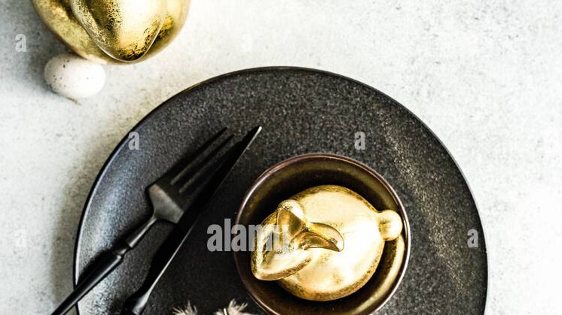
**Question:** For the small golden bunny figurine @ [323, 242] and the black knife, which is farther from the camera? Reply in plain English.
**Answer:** Comparing the small golden bunny figurine @ [323, 242] with the black knife, the object at greater depth is the black knife.

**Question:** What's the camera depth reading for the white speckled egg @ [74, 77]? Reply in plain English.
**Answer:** The range from the camera to the white speckled egg @ [74, 77] is 53.7 cm.

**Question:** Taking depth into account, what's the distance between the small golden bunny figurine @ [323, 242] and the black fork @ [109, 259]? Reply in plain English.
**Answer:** The straight-line distance between the small golden bunny figurine @ [323, 242] and the black fork @ [109, 259] is 13.6 cm.

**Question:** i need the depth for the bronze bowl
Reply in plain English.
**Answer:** The distance from the camera to the bronze bowl comes out to 51.2 cm.

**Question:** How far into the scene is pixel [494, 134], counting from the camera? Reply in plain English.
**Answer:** The camera is separated from pixel [494, 134] by 56.7 cm.

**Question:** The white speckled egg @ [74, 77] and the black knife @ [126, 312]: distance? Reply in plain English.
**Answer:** The distance separating the white speckled egg @ [74, 77] and the black knife @ [126, 312] is roughly 13.8 cm.

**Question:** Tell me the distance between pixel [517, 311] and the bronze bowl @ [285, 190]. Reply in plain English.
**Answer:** The bronze bowl @ [285, 190] lies at a distance from pixel [517, 311] of about 16.7 cm.

